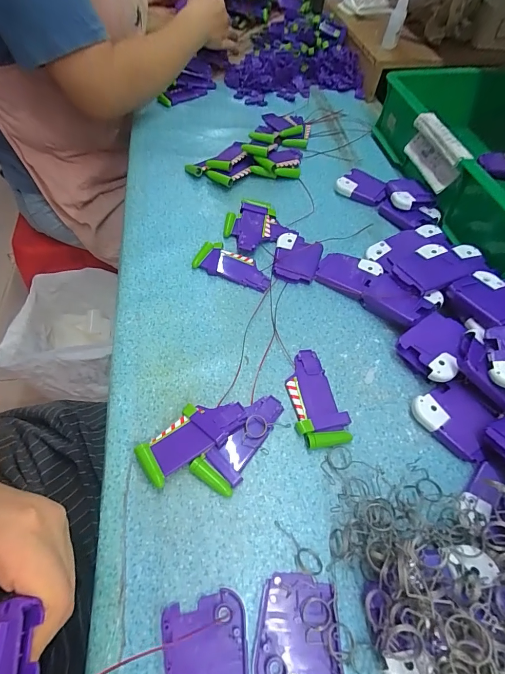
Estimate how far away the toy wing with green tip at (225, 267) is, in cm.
39.7
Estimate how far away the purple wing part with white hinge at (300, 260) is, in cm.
39.7
